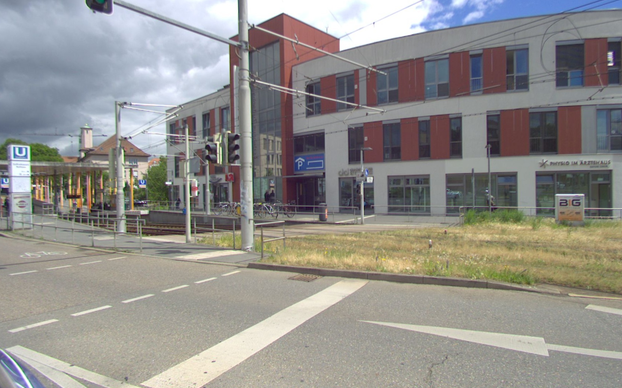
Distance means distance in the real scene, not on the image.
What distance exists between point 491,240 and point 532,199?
43.9ft

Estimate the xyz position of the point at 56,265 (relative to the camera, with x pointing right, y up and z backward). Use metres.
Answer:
(-6.06, -1.66, -9.08)

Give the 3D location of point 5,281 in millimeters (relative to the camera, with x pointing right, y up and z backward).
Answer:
(-5757, -1600, -7207)

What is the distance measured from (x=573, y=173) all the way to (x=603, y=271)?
19.1 m

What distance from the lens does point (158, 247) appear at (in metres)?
12.4

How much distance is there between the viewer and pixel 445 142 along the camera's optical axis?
24774 millimetres

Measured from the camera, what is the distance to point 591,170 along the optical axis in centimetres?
2243

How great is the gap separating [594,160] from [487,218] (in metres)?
9.94

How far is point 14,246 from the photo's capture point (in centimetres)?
1321

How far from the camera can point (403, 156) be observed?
85.3ft

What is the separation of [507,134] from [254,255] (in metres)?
20.1

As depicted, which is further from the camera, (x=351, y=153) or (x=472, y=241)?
(x=351, y=153)

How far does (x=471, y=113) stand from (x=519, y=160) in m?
4.17

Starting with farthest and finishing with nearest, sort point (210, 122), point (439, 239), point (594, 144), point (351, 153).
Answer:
point (210, 122)
point (351, 153)
point (594, 144)
point (439, 239)

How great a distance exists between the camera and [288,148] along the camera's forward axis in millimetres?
31568

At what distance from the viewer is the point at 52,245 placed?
13.3 m

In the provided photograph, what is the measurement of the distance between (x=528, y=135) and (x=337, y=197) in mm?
13511

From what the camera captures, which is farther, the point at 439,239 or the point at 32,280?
the point at 439,239

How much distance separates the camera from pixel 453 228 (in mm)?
16549

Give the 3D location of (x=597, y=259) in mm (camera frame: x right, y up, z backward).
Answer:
(6267, -1386, -8009)

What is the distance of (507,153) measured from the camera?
23493mm

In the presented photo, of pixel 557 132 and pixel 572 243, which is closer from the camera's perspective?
pixel 572 243

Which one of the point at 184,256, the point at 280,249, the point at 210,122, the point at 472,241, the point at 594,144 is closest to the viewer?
the point at 184,256
